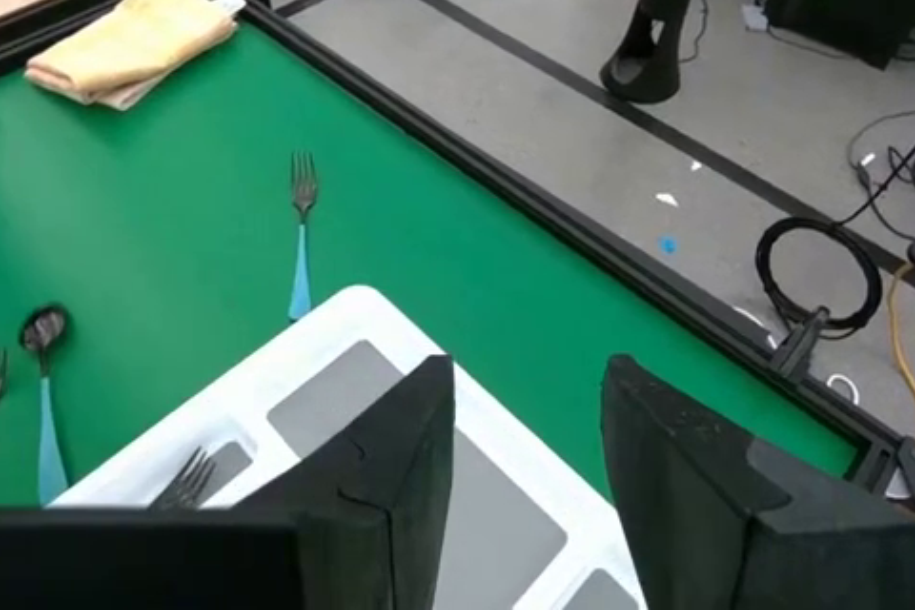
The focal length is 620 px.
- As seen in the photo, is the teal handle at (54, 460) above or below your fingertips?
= below
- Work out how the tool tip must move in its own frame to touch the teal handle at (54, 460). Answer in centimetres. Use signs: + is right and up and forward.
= [-29, -21, 25]
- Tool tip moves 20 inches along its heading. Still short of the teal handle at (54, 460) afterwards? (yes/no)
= no
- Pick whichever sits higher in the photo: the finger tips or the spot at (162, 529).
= the finger tips
